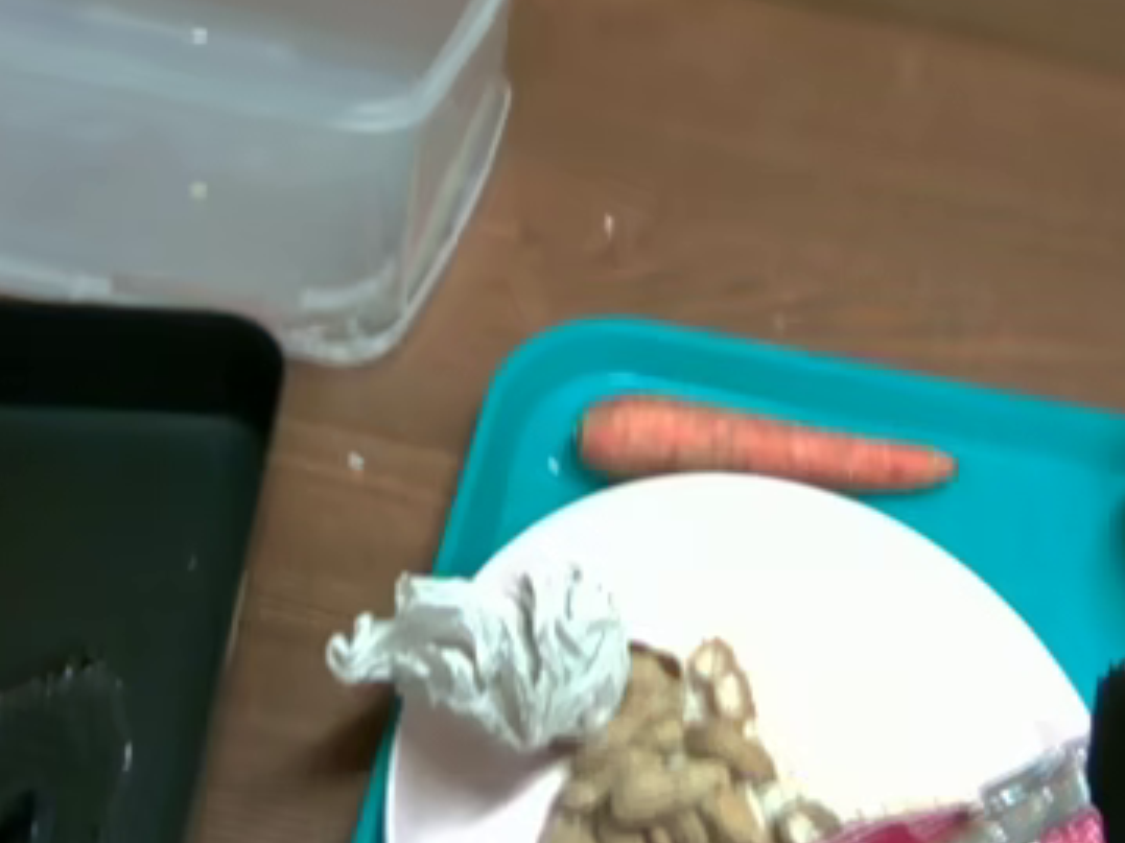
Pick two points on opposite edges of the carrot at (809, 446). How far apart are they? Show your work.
True size ≈ 12.4 cm
Endpoints: (580, 432), (946, 455)
Apparent size = √((946 - 580)² + (455 - 432)²) = 367 px
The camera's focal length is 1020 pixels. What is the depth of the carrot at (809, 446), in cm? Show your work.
Depth = focal length · true size / apparent size = 1020 · 12.4 / 367 = 34.5 cm
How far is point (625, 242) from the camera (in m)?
0.418
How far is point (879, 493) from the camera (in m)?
0.345
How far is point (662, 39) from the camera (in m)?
0.532
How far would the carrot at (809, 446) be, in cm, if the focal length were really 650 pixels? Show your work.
Depth = focal length · true size / apparent size = 650 · 12.4 / 367 = 22.0 cm
